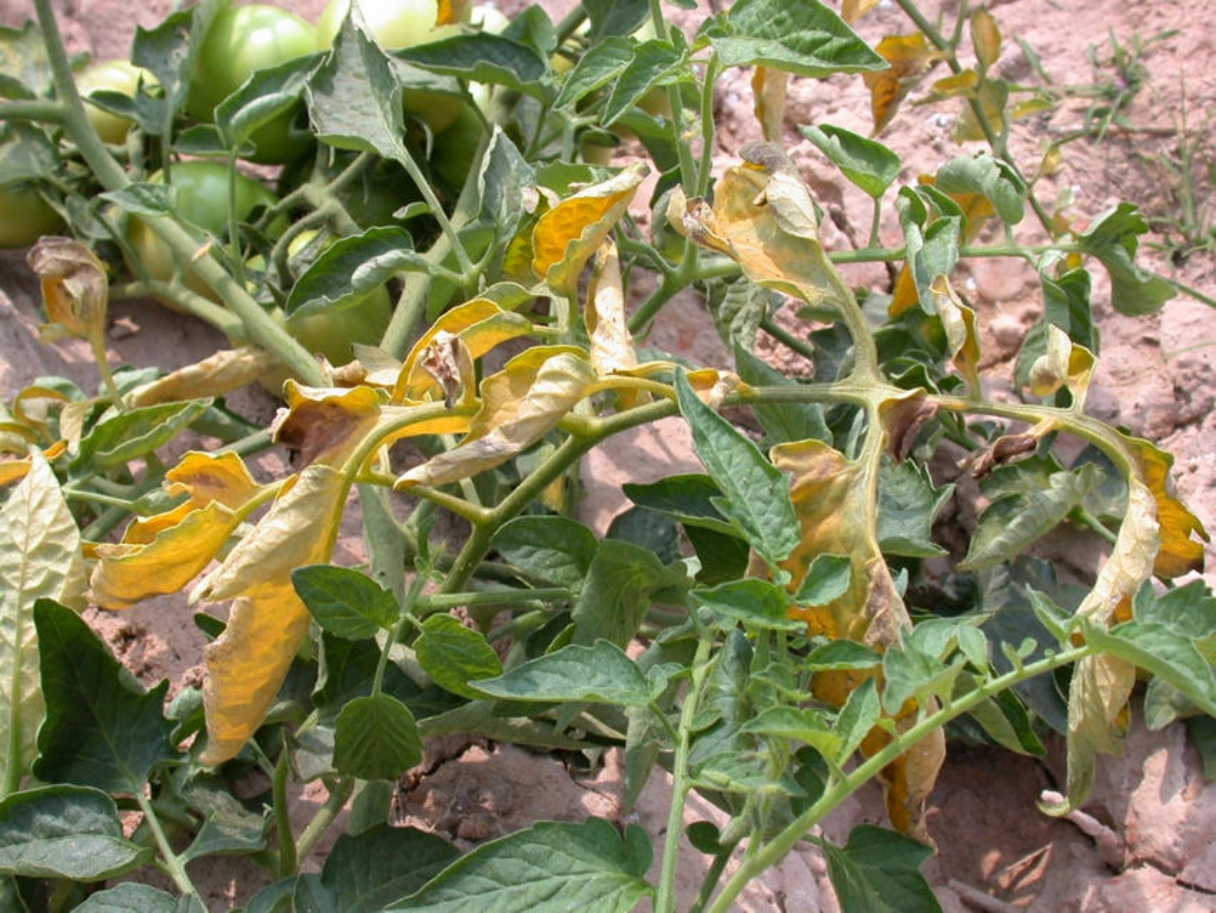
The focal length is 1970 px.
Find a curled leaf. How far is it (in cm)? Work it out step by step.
Position in the image: (70, 288)
Endpoints: (53, 235), (86, 338)
Size in pixels = sqrt((86 - 53)^2 + (338 - 235)^2) = 108 px
Real size ≈ 4.7 cm
Distance from the camera = focal length * real size / size in pixels = 1970 * 4.7 / 108 = 85.7 cm
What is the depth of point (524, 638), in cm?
76.6
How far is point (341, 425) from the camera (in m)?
0.646
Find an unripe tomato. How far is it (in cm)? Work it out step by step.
Position in the image: (198, 213)
Endpoints: (140, 261), (243, 175)
Size in pixels = sqrt((243 - 140)^2 + (261 - 175)^2) = 134 px
Real size ≈ 6.6 cm
Distance from the camera = focal length * real size / size in pixels = 1970 * 6.6 / 134 = 97.0 cm
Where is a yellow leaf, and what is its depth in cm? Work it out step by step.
Position in the image: (511, 415)
Endpoints: (395, 487), (582, 358)
Size in pixels = sqrt((582 - 395)^2 + (487 - 358)^2) = 227 px
Real size ≈ 7.3 cm
Distance from the camera = focal length * real size / size in pixels = 1970 * 7.3 / 227 = 63.4 cm
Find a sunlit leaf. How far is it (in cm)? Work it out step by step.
Position in the image: (580, 228)
Endpoints: (538, 276), (638, 163)
Size in pixels = sqrt((638 - 538)^2 + (276 - 163)^2) = 151 px
Real size ≈ 5.3 cm
Distance from the camera = focal length * real size / size in pixels = 1970 * 5.3 / 151 = 69.1 cm
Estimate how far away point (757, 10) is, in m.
0.673
